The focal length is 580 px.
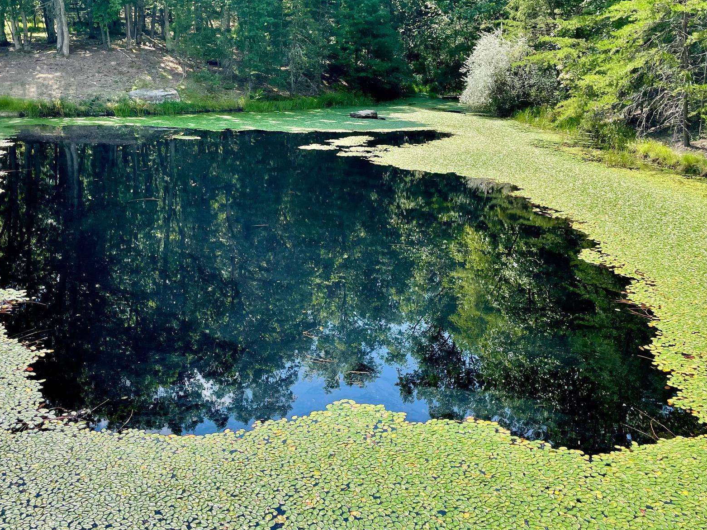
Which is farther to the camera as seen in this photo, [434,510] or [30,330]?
[30,330]

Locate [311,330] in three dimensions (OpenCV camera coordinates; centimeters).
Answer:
(-38, 58, 516)

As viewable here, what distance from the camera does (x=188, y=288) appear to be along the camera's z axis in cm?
593

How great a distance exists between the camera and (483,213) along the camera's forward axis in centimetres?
918

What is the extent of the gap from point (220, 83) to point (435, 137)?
11.2 meters

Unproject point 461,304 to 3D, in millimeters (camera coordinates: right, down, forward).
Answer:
(1070, 395, 5888)

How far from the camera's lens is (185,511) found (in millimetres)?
2776

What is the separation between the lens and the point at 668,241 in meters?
7.56

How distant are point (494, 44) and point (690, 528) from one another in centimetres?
1946

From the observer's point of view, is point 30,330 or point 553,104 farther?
point 553,104

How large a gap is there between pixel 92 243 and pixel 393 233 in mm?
3979

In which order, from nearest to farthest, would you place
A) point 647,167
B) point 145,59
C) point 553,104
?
point 647,167, point 553,104, point 145,59

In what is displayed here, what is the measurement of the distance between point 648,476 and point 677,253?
178 inches

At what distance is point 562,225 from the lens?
27.9ft

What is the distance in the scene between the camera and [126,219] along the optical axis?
811 cm

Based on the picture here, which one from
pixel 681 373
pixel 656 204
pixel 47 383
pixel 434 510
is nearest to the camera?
pixel 434 510

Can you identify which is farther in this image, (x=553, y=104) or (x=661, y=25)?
(x=553, y=104)

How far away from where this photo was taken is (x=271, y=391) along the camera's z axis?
161 inches

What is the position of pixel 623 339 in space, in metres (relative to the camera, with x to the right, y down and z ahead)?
(2.33, 0.64, 5.19)

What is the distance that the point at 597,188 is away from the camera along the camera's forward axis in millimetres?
10413

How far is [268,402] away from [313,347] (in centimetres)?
95

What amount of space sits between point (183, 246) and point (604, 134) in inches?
471

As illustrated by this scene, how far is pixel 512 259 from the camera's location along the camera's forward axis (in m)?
7.18
